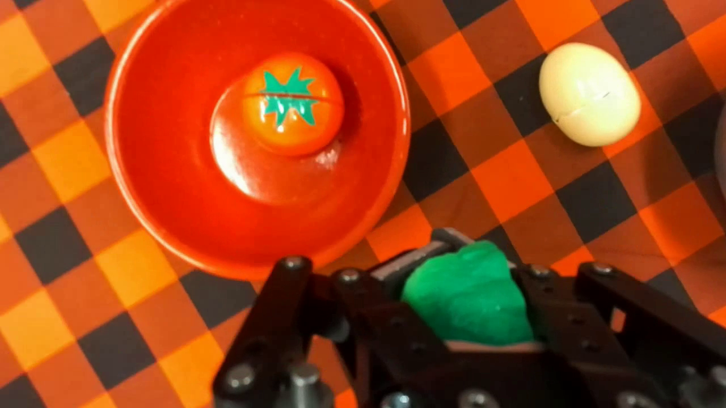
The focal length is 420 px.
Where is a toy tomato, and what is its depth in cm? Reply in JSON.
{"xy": [294, 127], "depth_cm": 23.0}
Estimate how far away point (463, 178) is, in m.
0.270
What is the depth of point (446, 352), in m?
0.086
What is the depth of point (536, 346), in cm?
9.5
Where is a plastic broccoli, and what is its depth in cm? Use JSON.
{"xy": [471, 298], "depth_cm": 10.8}
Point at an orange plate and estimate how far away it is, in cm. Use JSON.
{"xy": [164, 186], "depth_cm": 24.2}
